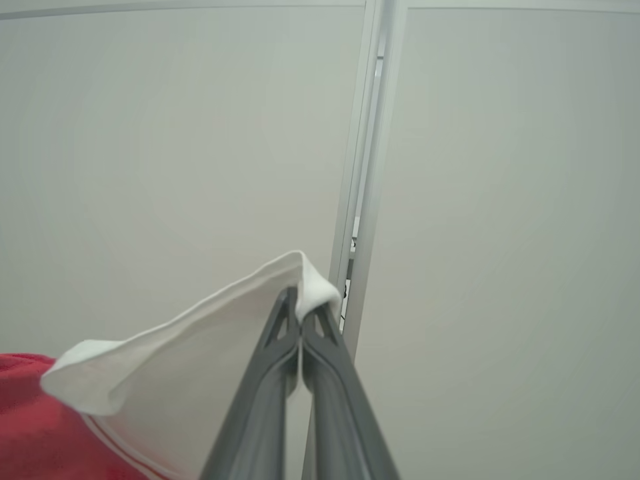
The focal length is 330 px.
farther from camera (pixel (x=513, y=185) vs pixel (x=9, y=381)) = pixel (x=513, y=185)
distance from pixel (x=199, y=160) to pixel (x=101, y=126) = 271 mm
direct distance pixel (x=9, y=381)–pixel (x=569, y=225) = 744 mm
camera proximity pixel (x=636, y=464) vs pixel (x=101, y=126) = pixel (x=636, y=464)
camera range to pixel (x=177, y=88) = 730 mm
